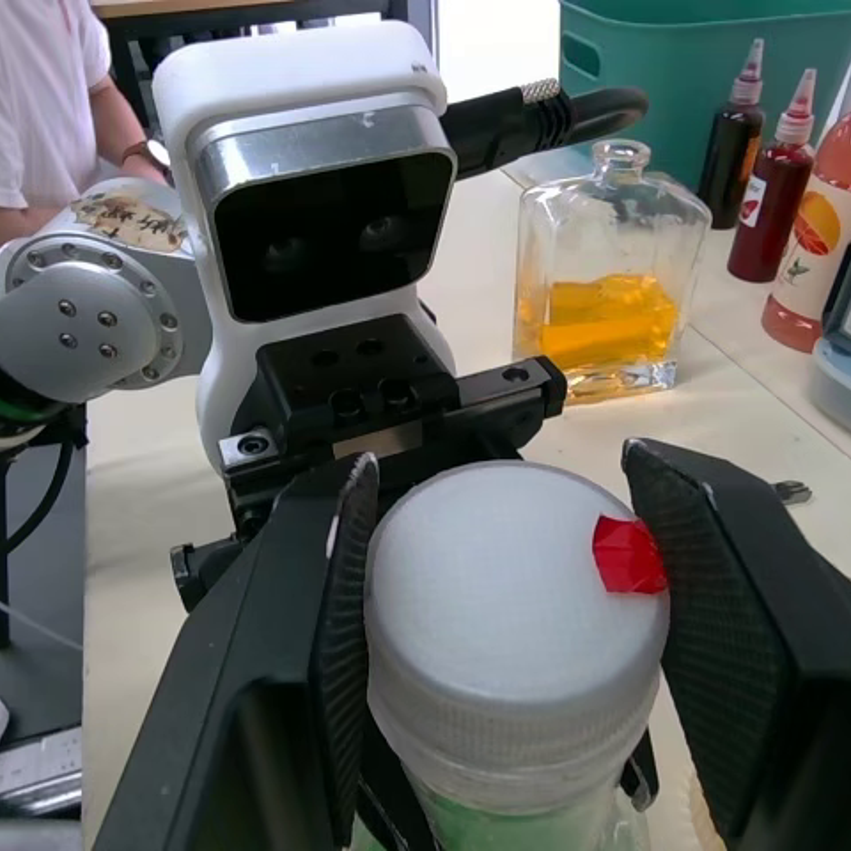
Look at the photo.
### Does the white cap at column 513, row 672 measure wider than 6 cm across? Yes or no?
no

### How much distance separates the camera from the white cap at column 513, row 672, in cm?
7 cm

